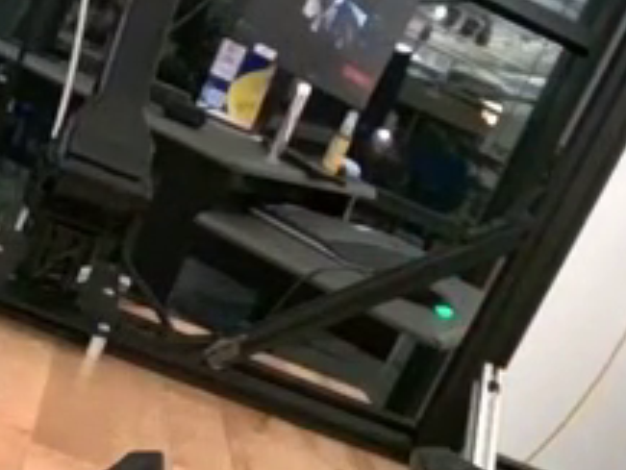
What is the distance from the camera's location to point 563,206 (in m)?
0.779

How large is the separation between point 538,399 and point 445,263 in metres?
0.181

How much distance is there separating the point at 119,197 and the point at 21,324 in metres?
0.128

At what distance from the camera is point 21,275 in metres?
0.739

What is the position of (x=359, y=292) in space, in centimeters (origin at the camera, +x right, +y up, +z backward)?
(3.5, -4.8, -76.5)

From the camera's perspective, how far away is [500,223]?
2.553 ft

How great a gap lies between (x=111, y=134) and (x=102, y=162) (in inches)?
0.97

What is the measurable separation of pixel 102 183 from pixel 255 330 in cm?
17.4

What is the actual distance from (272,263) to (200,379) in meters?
0.381

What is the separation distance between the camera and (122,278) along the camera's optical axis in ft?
2.523

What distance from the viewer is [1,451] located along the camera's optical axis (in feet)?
1.673

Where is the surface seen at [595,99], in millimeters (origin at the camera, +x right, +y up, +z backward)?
(217, 103, -774)

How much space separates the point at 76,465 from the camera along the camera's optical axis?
1.743ft

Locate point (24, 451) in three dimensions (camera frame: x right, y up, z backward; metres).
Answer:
(-0.169, -0.126, -0.523)

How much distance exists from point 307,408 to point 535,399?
8.41 inches

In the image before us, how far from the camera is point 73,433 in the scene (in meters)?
0.575

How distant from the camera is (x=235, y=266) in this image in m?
1.165

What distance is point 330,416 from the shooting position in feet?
2.610
